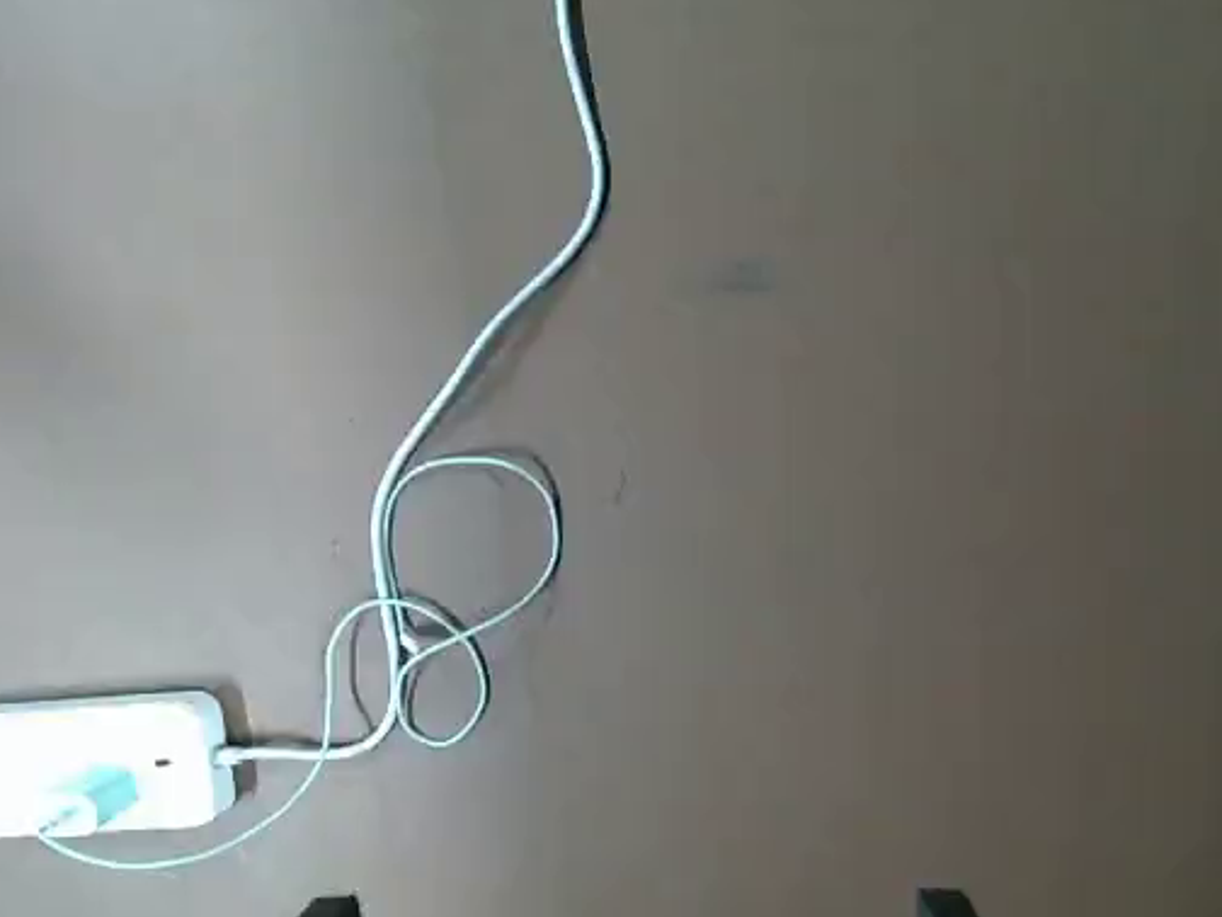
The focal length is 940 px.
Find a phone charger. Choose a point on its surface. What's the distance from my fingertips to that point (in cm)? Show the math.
Where the fingertips would meet: at (650, 901), depth ≈ 15.6 cm
Phone charger: at (71, 767), depth ≈ 62.7 cm
Ahead = object depth − fingertip depth = 62.7 − 15.6 = 47.1 cm
Right of the fingertips ≈ -41.6 cm
Down from the fingertips ≈ 7.7 cm
Distance = √(ahead² + right² + down²) = √(47.1² + (-41.6)² + 7.7²) = 63.3 cm
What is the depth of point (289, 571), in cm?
62.6
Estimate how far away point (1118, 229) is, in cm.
56.5
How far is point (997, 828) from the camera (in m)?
0.63
